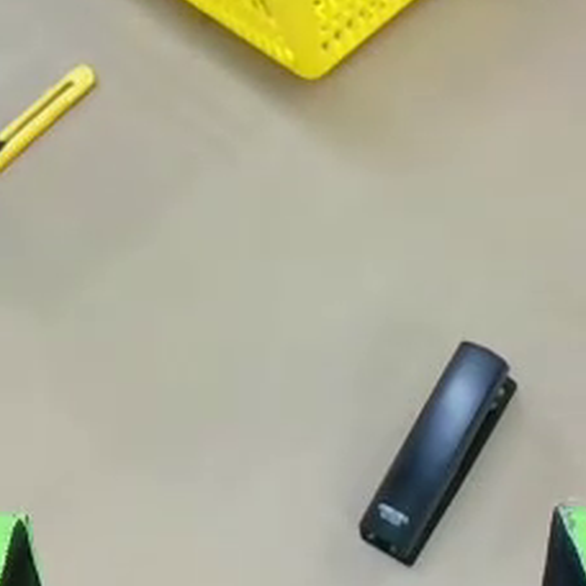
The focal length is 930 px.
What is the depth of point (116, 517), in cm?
52.1
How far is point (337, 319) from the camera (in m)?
0.56
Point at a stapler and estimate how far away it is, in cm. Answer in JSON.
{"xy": [438, 451], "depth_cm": 46.0}
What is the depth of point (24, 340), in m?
0.59
